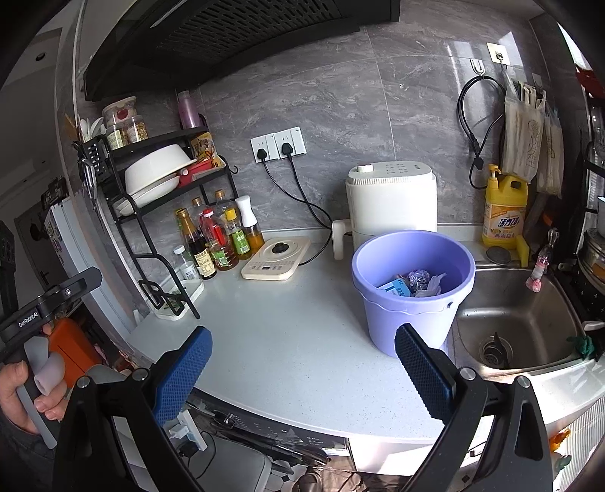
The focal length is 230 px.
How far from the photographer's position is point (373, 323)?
0.348 m

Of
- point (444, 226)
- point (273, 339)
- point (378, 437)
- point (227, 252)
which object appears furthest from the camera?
point (227, 252)

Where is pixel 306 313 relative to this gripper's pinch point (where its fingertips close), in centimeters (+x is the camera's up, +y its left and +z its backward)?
(-8.5, -0.8, -38.6)

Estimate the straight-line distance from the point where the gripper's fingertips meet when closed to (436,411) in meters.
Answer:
0.086

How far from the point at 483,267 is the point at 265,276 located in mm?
607

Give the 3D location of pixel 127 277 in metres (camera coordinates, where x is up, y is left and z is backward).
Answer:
(-0.056, 0.550, -0.577)

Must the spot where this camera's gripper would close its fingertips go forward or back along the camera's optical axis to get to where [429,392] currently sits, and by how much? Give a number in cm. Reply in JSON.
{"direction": "back", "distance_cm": 6.1}

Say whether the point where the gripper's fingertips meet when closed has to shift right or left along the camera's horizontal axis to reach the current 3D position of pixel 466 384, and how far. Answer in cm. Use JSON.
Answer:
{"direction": "right", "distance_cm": 5.4}

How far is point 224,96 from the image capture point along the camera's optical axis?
1.992ft

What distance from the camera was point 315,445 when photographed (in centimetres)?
39.4

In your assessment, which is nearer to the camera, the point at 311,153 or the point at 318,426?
the point at 318,426

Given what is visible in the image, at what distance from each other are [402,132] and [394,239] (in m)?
0.346

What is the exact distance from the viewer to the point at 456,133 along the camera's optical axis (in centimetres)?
45.8

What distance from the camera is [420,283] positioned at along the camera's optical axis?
15.25 inches

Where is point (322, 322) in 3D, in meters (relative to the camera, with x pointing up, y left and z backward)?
(-0.133, -0.043, -0.482)

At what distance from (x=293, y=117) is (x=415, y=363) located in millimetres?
695

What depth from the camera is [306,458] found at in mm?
496

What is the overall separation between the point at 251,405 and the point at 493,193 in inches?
29.21

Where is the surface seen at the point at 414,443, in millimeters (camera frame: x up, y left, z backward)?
(-271, -167, -232)

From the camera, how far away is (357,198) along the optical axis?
0.450 metres

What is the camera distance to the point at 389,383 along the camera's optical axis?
12.63 inches

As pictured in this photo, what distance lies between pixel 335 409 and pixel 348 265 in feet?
1.319

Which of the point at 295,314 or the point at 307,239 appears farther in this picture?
the point at 307,239

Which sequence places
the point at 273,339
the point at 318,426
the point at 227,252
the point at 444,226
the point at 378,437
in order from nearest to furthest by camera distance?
the point at 378,437 → the point at 318,426 → the point at 273,339 → the point at 444,226 → the point at 227,252

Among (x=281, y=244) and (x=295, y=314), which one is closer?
(x=295, y=314)

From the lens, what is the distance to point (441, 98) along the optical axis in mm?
421

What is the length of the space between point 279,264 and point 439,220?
50.8 cm
